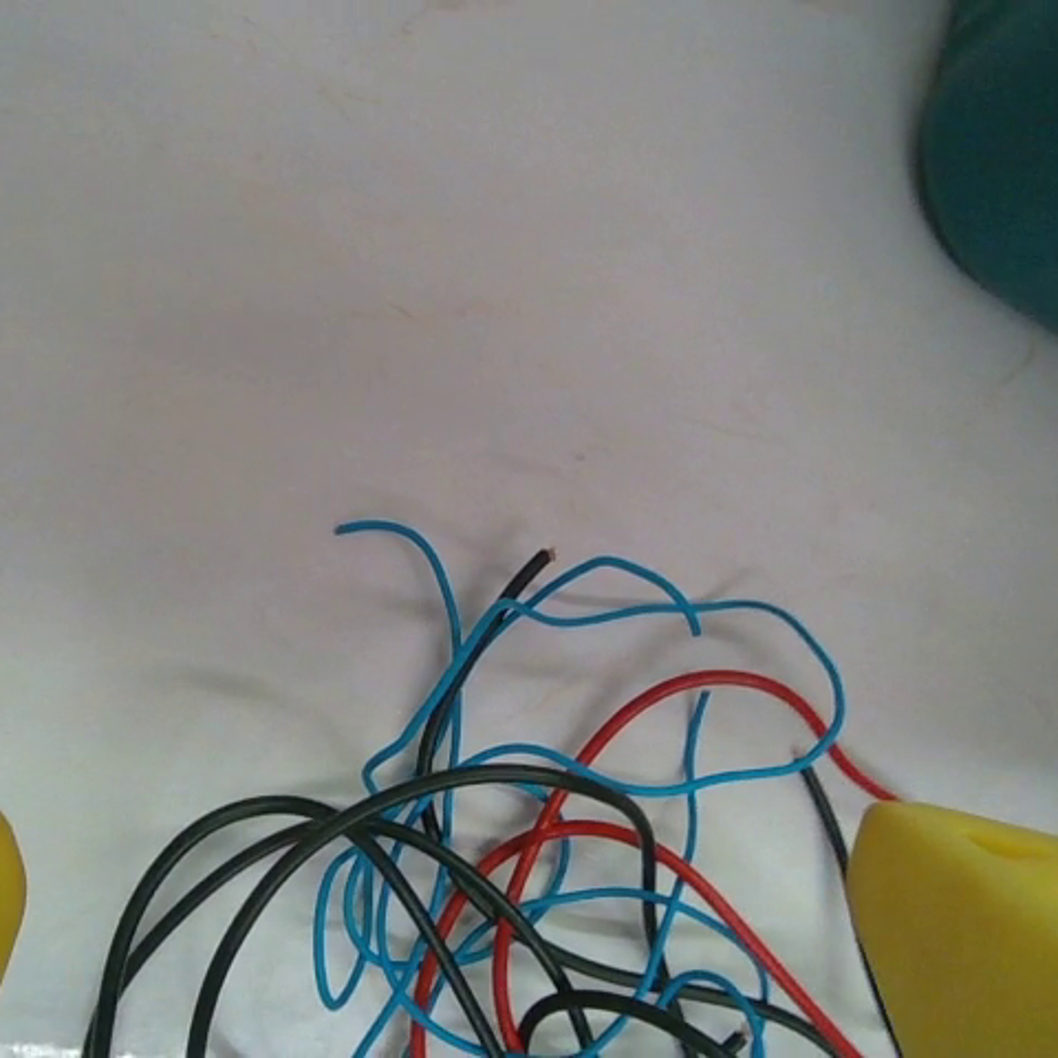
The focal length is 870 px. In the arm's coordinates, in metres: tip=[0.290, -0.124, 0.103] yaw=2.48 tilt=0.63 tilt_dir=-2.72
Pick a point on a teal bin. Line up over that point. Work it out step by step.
Teal bin: pixel (1023, 115)
Spot straight below the gripper: (296, 740)
Gap right in the image ~ 0.154 m
Gap up in the image ~ 0.134 m
Image right, in the arm's axes = (cos(yaw), sin(yaw)) = (cos(2.48), sin(2.48)) = (-0.789, 0.614)
Image up, in the arm's axes = (-sin(yaw), cos(yaw)) = (-0.614, -0.789)
Move = gap right * image right + gap up * image up = 0.154 * (-0.789, 0.614) + 0.134 * (-0.614, -0.789) = (-0.204, -0.011) m
New position = tip + move = (0.290, -0.124) + (-0.204, -0.011) = (0.086, -0.135) m
Length of the move = sqrt((-0.204)**2 + (-0.011)**2) = 0.204 m
Lined up to begin with (within 0.02 m)? 0.204 >= 0.02, so no
